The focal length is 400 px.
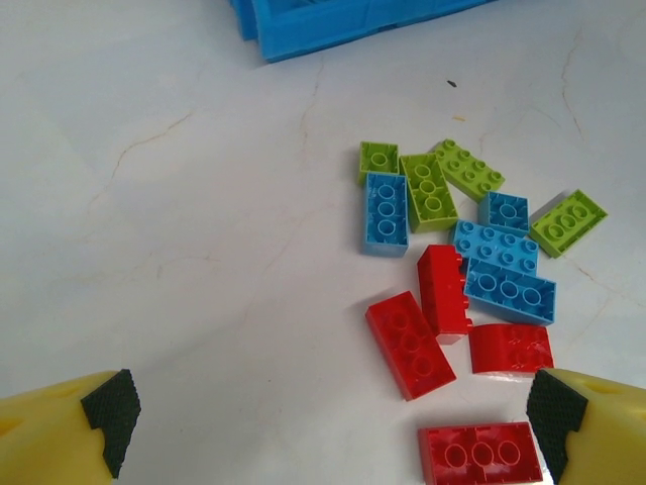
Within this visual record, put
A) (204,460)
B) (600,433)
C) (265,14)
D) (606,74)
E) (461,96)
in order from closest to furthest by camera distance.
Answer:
1. (600,433)
2. (204,460)
3. (265,14)
4. (461,96)
5. (606,74)

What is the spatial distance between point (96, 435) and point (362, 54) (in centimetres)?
41.7

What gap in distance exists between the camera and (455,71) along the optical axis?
41.0 cm

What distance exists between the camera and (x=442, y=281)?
0.877ft

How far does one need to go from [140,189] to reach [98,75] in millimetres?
147

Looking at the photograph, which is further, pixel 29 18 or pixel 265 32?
pixel 29 18

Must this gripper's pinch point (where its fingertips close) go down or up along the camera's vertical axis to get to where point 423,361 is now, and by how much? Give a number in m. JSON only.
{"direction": "down", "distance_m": 0.041}

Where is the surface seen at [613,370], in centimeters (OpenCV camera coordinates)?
(20.4, 9.0, 27.7)

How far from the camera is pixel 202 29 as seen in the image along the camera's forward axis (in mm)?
417

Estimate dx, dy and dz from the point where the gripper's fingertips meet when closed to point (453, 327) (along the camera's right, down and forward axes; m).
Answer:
(0.082, 0.020, 0.160)

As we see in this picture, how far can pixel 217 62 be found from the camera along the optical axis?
0.40 metres

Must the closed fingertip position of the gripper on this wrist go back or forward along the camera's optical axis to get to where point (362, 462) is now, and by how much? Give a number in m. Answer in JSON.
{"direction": "forward", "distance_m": 0.148}

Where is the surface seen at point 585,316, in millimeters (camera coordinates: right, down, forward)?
(196, 56, 294)

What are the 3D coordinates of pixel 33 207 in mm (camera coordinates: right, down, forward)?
(-228, -27, 309)

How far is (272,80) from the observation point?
1.271 feet

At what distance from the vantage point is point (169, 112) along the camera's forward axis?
1.186ft

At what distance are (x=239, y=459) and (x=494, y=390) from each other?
0.17 m

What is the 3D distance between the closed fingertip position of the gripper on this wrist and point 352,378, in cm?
18.0

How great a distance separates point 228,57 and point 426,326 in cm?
32.4

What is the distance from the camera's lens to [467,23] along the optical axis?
17.62 inches

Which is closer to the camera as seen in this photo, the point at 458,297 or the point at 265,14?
the point at 458,297

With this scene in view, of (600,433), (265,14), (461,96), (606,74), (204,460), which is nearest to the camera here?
(600,433)

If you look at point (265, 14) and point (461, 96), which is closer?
point (265, 14)

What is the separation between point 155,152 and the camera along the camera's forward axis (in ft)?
1.12

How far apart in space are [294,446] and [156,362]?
0.344ft

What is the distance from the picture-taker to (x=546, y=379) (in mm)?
86

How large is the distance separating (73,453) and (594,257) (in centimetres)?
36.2
